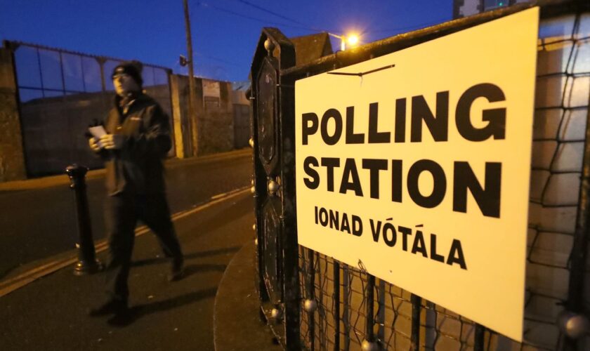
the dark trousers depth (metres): 2.82
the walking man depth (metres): 2.79
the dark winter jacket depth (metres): 2.76
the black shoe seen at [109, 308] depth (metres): 2.82
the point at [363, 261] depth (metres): 1.60
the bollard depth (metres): 3.59
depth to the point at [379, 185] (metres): 1.51
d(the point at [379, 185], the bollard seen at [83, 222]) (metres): 3.03
